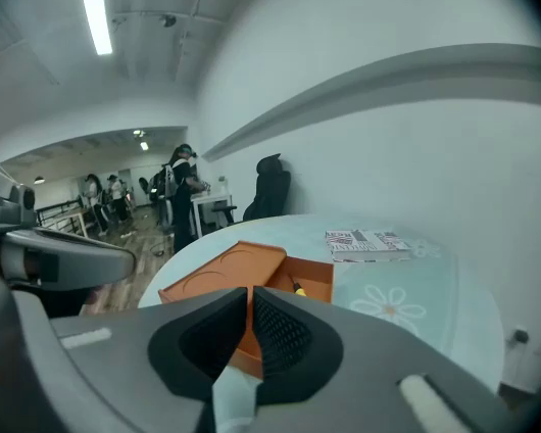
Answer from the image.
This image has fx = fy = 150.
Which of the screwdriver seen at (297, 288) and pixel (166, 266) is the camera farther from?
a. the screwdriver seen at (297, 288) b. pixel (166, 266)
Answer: b. pixel (166, 266)
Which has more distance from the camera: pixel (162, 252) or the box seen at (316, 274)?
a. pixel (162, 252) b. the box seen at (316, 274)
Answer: a. pixel (162, 252)
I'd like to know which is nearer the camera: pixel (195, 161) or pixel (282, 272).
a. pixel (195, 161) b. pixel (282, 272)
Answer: b. pixel (282, 272)
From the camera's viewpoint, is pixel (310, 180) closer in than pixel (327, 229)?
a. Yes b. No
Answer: b. No
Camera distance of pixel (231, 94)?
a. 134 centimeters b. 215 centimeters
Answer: a. 134 centimeters
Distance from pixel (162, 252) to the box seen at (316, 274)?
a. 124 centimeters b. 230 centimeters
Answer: b. 230 centimeters
